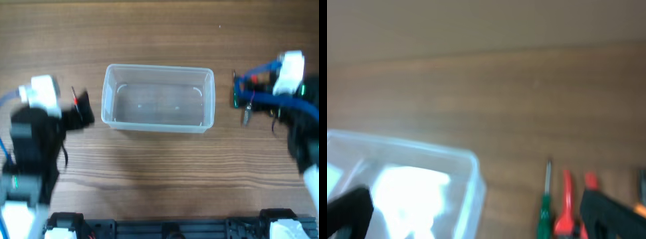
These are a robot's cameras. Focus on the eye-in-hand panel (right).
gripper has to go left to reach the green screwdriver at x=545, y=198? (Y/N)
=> N
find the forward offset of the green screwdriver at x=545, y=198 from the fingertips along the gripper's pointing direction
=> 0.168 m
